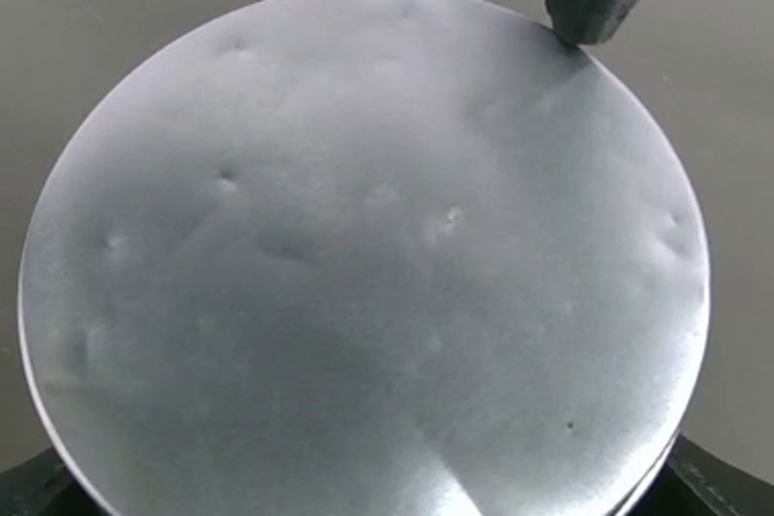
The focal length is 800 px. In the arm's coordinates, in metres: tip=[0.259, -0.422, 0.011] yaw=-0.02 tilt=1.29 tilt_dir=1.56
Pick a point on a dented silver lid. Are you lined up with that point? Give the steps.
Dented silver lid: pixel (363, 277)
Where the gripper would land if lowered vertically: (376, 417)
Offset right in the image ≈ 0.001 m
Offset up in the image ≈ -0.003 m
Image right, in the arm's axes = (cos(yaw), sin(yaw)) = (cos(-0.02), sin(-0.02)) = (1.000, -0.020)
Image up, in the arm's axes = (-sin(yaw), cos(yaw)) = (0.020, 1.000)
Move = offset right × image right + offset up × image up = 0.001 × (1.000, -0.020) + (-0.003) × (0.020, 1.000) = (0.001, -0.003) m
Target = tip + move = (0.259, -0.422) + (0.001, -0.003) = (0.260, -0.425) m
Distance to move = √(0.001² + (-0.003)²) = 0.003 m
Lined up (within 0.02 m)? 0.003 < 0.02, so yes
